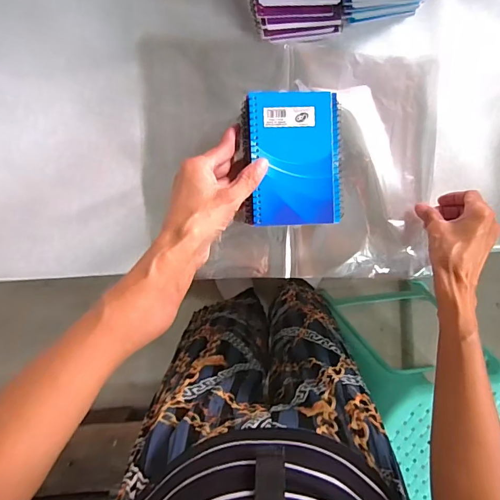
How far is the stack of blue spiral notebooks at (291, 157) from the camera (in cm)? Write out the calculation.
Edges: (287, 91), (287, 226)
True span ≈ 14.0 cm
Span in the image = 226 - 91 = 135 px
Focal length ≈ 410 px
Distance = focal length · true span / span in the image = 410 · 14.0 / 135 = 42.5 cm
